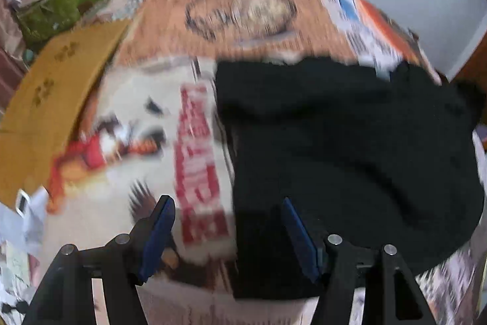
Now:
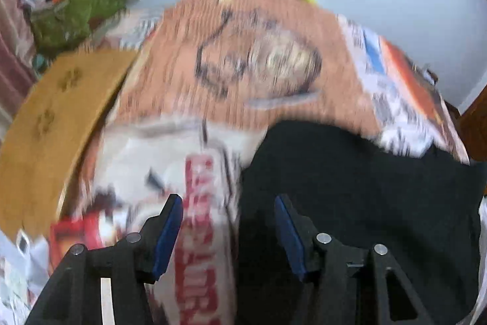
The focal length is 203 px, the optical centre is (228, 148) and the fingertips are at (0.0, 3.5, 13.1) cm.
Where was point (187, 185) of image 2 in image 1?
[184, 108]
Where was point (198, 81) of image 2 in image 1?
[188, 30]
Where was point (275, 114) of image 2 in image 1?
[258, 49]
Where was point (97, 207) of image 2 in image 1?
[100, 132]
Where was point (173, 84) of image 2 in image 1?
[166, 34]
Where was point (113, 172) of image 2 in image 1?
[116, 101]
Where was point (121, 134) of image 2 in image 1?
[122, 74]
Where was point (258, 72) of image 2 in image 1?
[241, 20]
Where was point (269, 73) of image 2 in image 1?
[251, 21]
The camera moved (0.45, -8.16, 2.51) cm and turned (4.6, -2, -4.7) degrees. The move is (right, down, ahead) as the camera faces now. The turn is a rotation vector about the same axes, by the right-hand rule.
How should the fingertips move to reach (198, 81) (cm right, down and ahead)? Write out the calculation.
In image 1: (188, 30)
Lens distortion: too large to triangulate
Estimated depth ≈ 29.9 cm
Right of the camera ≈ -4.7 cm
Down from the camera ≈ -10.2 cm
From the fingertips = (right, down, depth) - fingertips = (-4.7, -10.2, 29.9) - (0.0, 3.5, 13.1) = (-4.7, -13.7, 16.8) cm
If I closed now, would that point be between the fingertips? no
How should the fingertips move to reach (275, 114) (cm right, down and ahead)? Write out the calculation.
In image 1: (258, 49)
Lens distortion: too large to triangulate
Estimated depth ≈ 29.6 cm
Right of the camera ≈ 7.0 cm
Down from the camera ≈ -5.0 cm
From the fingertips = (right, down, depth) - fingertips = (7.0, -5.0, 29.6) - (0.0, 3.5, 13.1) = (7.0, -8.5, 16.5) cm
If I closed now, would that point be between the fingertips? no
